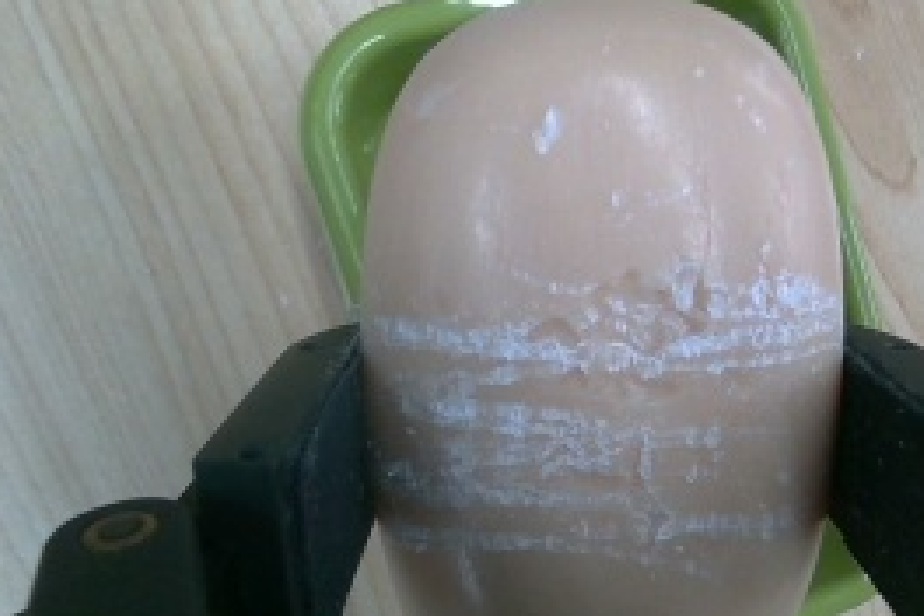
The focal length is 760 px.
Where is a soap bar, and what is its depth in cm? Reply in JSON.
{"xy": [603, 309], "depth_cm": 7.2}
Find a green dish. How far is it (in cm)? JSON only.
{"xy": [761, 8], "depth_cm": 13.8}
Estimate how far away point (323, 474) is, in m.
0.072
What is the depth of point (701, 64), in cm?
7.5
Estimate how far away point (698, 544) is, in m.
0.078
